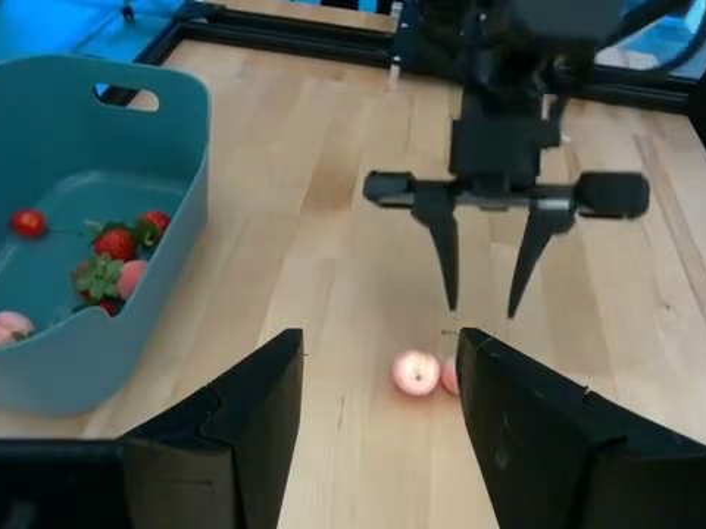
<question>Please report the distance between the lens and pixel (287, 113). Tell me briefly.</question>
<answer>Close to 578 millimetres.</answer>
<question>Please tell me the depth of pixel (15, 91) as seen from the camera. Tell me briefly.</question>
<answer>The depth is 391 millimetres.</answer>
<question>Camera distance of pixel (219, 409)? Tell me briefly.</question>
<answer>Maybe 67 millimetres.</answer>
